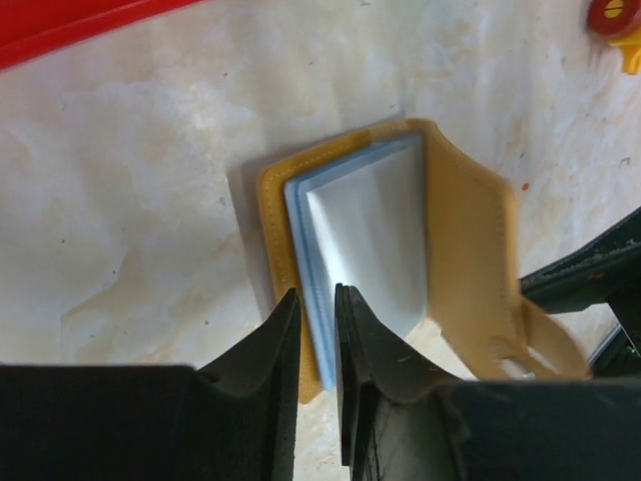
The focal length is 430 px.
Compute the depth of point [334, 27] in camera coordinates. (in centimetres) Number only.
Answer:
15.2
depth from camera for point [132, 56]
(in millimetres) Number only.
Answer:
117
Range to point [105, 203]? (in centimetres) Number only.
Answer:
12.4
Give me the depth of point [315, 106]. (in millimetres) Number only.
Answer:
157
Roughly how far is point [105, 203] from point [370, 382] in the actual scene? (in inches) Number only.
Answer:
3.7
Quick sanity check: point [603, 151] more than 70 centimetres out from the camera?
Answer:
No.
